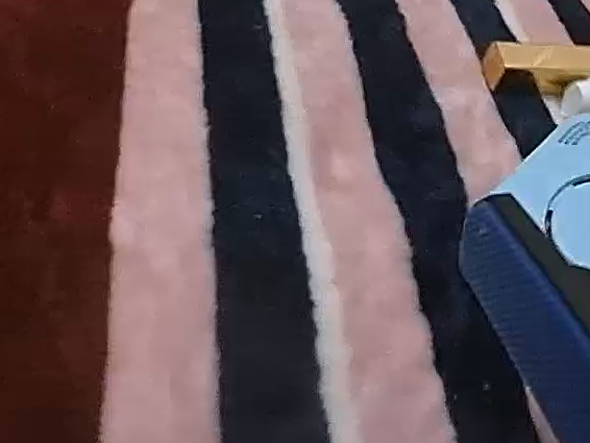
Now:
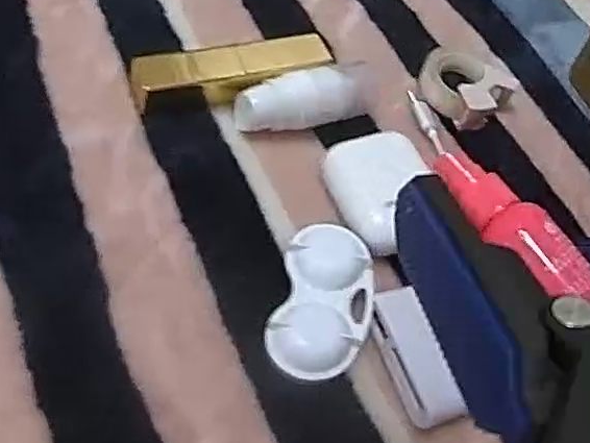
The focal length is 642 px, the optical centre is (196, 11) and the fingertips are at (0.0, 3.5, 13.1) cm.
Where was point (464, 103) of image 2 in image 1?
out of view
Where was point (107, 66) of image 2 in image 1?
[463, 46]
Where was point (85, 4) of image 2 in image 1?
out of view
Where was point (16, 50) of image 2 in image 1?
[387, 21]
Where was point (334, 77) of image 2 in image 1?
out of view
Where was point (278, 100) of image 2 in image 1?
out of view
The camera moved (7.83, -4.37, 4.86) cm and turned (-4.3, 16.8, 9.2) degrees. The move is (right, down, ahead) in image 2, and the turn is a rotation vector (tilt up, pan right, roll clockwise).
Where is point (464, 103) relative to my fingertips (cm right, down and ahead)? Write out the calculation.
Match in image 1: out of view, so can't triangulate
Estimated depth ≈ 27.8 cm
Right of the camera ≈ 12.5 cm
Down from the camera ≈ 4.3 cm
Offset = (right, down, depth) − fingertips = (12.5, 4.3, 27.8) − (0.0, 3.5, 13.1) = (12.5, 0.8, 14.7) cm
If I closed now, would that point be between the fingertips? no
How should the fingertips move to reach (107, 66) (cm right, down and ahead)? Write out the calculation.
Match in image 1: (463, 46)
Lens distortion: too large to triangulate
Estimated depth ≈ 27.8 cm
Right of the camera = (x − centre x) × depth / focal length = (107 − 196) × 27.8 / 642 = -3.9 cm
Down from the camera = (y − centre y) × depth / focal length = (66 − 11) × 27.8 / 642 = 2.4 cm
Offset = (right, down, depth) − fingertips = (-3.9, 2.4, 27.8) − (0.0, 3.5, 13.1) = (-3.9, -1.1, 14.7) cm
If I closed now, would that point be between the fingertips? no
